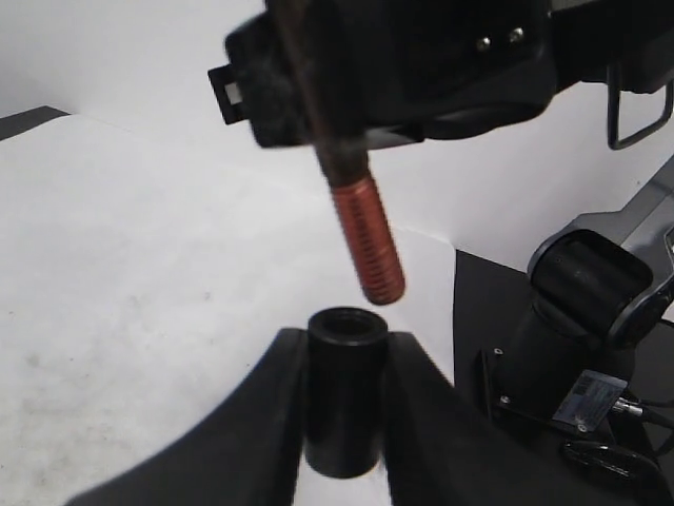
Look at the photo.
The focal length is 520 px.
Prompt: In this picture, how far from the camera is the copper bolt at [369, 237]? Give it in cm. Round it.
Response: 10

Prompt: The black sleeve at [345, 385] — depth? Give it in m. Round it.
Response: 0.10

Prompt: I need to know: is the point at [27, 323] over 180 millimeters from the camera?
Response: yes

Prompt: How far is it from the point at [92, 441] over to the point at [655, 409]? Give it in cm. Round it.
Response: 47

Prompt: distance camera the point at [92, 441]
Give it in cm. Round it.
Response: 34

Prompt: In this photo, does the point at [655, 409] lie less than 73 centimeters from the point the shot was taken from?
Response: yes

